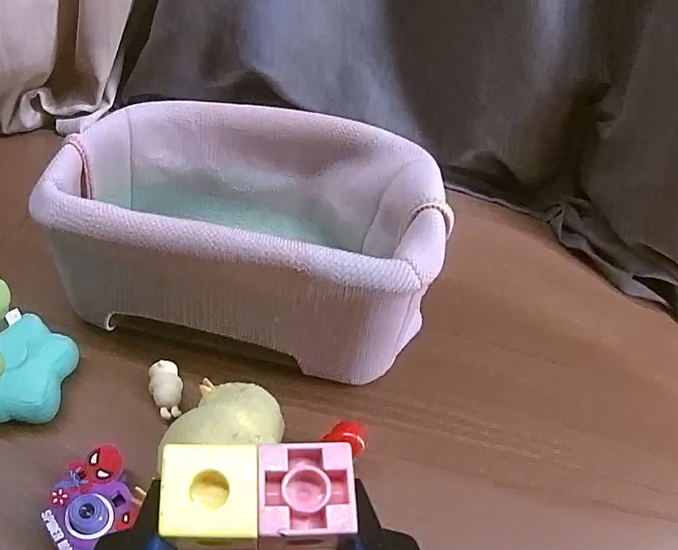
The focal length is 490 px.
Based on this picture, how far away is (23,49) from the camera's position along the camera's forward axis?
0.429 metres

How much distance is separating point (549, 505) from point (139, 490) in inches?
9.27

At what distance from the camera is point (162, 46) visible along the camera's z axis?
45.6 centimetres

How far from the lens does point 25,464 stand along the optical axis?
21.1 centimetres

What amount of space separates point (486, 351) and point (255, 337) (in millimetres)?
174

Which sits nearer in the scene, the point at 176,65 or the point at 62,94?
the point at 176,65

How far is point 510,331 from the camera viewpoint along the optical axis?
367 millimetres

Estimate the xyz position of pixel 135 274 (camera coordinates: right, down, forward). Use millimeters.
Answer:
(-107, -2, 245)

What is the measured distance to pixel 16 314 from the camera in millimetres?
262

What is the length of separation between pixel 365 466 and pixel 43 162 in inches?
19.19

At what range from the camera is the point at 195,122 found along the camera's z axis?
1.065ft

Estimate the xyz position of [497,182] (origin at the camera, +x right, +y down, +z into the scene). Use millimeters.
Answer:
(185, -112, 542)

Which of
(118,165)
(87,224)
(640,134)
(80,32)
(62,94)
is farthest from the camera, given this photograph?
(62,94)

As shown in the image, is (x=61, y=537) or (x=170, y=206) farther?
(x=170, y=206)

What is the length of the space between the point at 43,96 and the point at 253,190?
1.307ft

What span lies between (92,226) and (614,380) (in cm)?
38.7

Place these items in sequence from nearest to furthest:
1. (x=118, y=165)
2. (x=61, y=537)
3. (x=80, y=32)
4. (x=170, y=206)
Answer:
(x=61, y=537), (x=118, y=165), (x=170, y=206), (x=80, y=32)

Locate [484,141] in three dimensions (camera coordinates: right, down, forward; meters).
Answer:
(0.157, -0.145, 0.491)

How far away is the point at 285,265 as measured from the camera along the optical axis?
0.727 feet

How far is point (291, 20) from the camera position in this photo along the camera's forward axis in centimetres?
44.3

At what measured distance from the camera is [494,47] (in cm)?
41.9

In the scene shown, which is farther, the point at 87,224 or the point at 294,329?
the point at 294,329

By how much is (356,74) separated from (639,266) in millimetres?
359
